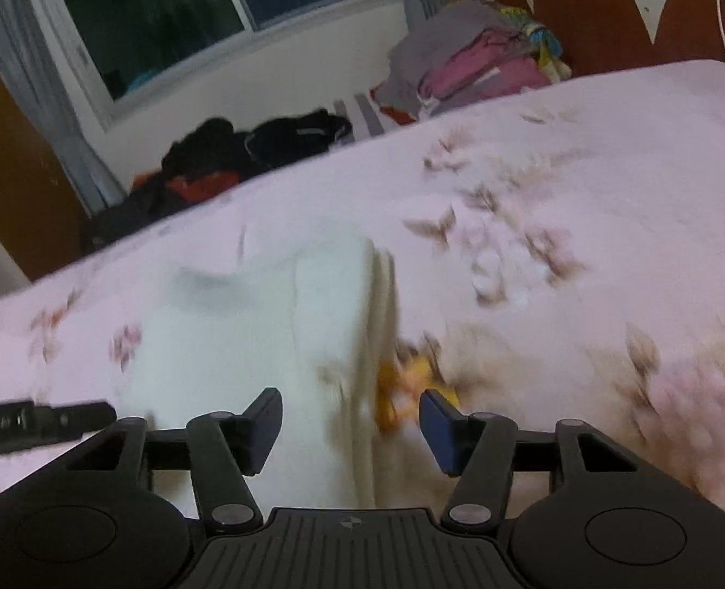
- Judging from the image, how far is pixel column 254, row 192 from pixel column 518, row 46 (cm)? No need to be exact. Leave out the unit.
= 107
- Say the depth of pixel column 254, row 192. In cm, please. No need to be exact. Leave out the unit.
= 51
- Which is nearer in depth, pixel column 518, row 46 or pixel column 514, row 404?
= pixel column 514, row 404
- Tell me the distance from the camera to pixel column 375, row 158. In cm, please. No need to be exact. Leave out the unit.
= 47
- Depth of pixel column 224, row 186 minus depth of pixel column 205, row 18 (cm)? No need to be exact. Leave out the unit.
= -31
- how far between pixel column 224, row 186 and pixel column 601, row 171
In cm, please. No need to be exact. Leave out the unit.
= 108
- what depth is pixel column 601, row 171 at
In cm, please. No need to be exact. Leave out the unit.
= 32
